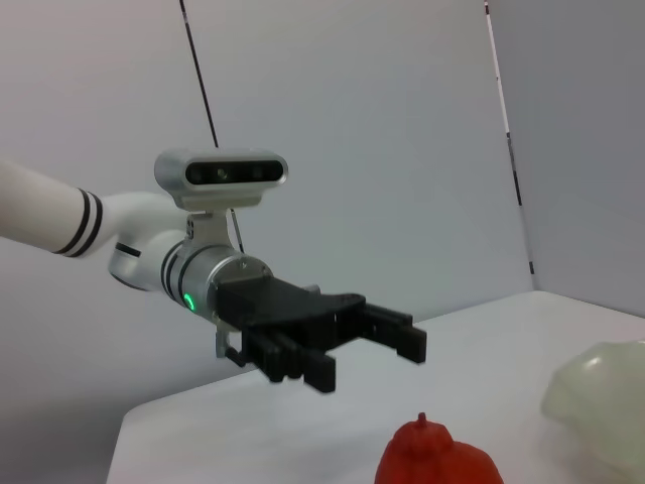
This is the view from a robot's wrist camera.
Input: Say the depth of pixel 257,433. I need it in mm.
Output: around 619 mm
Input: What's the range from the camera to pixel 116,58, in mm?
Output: around 773 mm
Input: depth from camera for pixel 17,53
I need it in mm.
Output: around 751 mm
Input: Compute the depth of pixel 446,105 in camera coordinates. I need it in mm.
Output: around 854 mm
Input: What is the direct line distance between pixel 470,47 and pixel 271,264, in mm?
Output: around 407 mm
